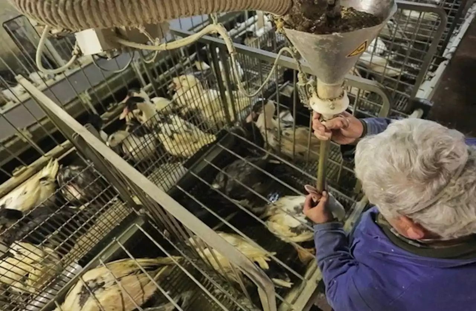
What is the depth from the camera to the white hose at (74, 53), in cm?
94.9
